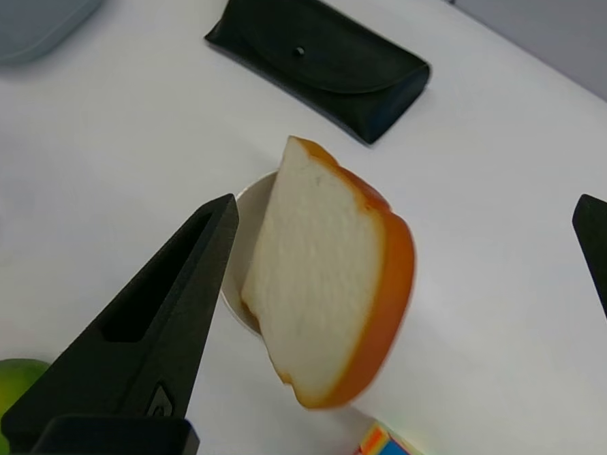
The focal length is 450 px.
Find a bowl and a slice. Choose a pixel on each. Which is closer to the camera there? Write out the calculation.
Bowl: pixel (251, 200), depth: about 28.4 cm
Slice: pixel (330, 274), depth: about 19.9 cm
Depths: 19.9 < 28.4
Closer: slice
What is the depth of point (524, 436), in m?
0.312
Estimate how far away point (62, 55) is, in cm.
36.8
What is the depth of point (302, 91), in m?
0.349
